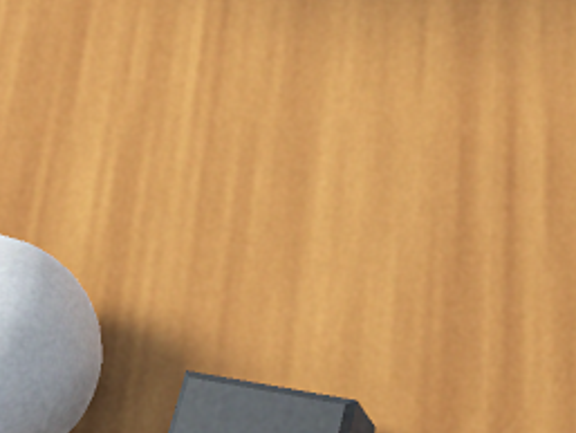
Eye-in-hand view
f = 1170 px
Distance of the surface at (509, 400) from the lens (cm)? Depth: 17.8 cm.
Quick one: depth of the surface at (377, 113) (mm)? Roughly 205 mm from the viewpoint.
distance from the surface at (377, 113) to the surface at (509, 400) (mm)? They're about 57 mm apart.
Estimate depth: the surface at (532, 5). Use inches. It's roughly 8.1 in from the lens.
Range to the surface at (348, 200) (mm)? Looks like 199 mm.
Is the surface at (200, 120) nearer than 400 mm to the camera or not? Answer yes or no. yes
